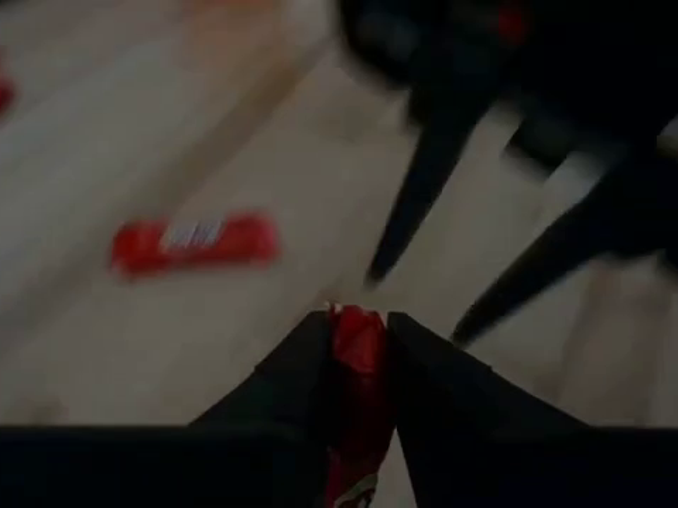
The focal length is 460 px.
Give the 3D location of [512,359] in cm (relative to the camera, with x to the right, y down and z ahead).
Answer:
(9.7, 5.9, 26.1)

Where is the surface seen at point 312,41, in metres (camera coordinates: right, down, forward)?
(-0.024, -0.189, 0.406)

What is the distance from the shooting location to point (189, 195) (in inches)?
11.60

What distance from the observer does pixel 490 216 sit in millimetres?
318

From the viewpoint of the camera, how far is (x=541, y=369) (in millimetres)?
260

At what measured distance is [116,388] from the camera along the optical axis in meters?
0.222

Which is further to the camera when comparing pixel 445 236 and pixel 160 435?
pixel 445 236

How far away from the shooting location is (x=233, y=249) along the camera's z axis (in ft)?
0.873

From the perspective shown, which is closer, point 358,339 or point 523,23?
point 358,339

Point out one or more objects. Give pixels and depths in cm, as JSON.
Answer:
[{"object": "red bar", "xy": [358, 352], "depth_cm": 9.1}]

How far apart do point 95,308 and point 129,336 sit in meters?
0.027

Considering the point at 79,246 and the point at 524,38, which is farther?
the point at 79,246

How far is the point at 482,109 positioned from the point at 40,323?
0.778ft

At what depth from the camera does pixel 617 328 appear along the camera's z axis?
28.2 centimetres

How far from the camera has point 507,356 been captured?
10.27 inches

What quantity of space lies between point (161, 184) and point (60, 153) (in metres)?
0.075

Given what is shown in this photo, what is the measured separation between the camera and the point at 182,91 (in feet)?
1.146

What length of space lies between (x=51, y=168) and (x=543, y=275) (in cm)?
29.9
